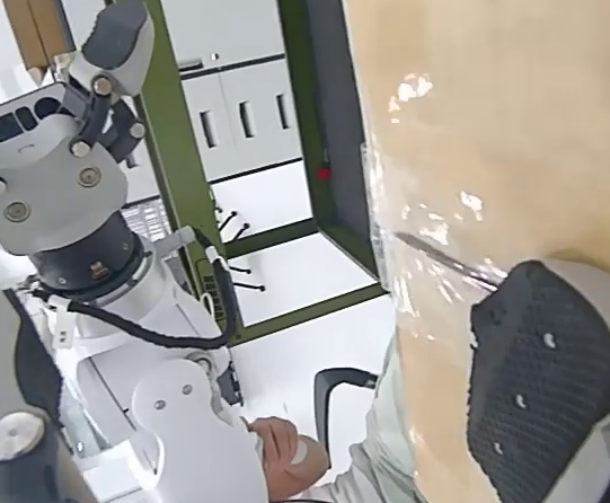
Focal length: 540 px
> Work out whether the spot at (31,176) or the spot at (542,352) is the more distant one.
the spot at (31,176)
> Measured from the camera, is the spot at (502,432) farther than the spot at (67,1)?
no
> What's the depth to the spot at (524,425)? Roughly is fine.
9 centimetres
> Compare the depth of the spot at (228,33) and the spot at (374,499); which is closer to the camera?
the spot at (374,499)
